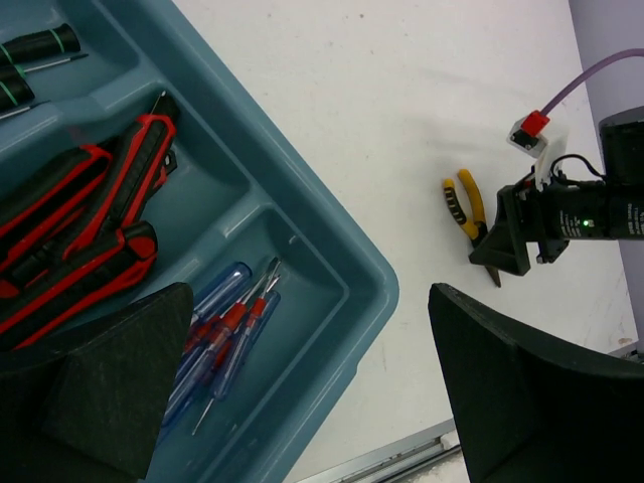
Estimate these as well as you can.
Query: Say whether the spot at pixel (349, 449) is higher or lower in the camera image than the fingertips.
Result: Lower.
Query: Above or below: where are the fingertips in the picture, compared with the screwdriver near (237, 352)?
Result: Above.
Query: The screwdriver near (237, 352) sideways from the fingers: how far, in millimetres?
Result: 61mm to the left.
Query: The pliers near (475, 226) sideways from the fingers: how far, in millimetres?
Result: 197mm to the right.
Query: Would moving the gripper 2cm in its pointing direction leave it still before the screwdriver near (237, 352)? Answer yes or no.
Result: Yes.
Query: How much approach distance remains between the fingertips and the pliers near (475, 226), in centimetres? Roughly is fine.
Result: 25cm.
